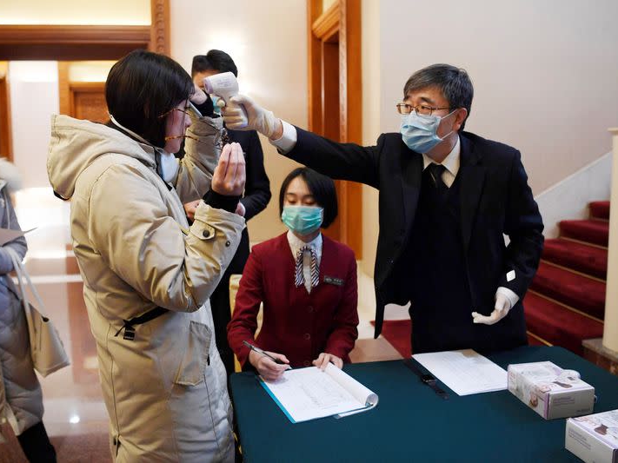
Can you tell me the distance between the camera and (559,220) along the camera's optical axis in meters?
4.91

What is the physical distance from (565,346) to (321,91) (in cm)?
360

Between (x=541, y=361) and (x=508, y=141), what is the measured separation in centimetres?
332

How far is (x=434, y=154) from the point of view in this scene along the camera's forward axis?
73.8 inches

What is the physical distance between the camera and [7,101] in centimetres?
1281

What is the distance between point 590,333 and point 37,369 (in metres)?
3.10

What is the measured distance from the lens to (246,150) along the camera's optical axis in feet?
9.42

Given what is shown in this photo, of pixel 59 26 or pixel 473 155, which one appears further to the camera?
pixel 59 26

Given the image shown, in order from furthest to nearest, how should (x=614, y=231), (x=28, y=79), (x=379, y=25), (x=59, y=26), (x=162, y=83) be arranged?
1. (x=28, y=79)
2. (x=59, y=26)
3. (x=379, y=25)
4. (x=614, y=231)
5. (x=162, y=83)

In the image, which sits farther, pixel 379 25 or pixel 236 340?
pixel 379 25

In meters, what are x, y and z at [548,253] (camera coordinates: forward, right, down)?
(4.64, 1.95, 0.18)

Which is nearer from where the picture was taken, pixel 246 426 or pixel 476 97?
pixel 246 426

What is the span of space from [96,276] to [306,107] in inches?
203

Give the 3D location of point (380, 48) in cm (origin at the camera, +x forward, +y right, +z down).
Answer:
(428, 53, -137)

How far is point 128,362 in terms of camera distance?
1.34m

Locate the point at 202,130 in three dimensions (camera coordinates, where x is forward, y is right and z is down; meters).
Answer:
(1.63, -0.30, -0.29)

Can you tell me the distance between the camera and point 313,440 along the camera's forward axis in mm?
1289

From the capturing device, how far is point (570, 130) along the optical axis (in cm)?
483

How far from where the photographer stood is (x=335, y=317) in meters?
2.13

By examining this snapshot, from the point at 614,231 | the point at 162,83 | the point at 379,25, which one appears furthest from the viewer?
the point at 379,25

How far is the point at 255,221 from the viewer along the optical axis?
6.16m

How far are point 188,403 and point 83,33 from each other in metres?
5.60

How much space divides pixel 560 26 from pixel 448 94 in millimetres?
3455
